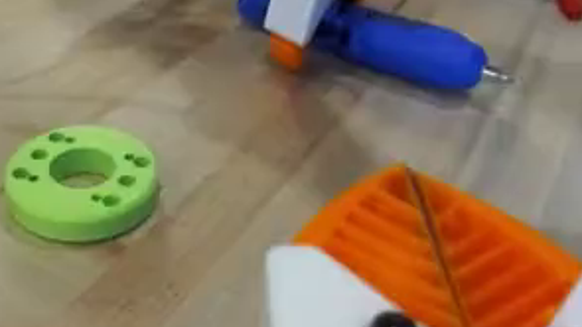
> Determine whether the lime-green disc at 77,180 is narrower than 15 cm.
yes
> Estimate the distance between the camera and the lime-green disc at 77,180.
Maybe 43.5 cm.
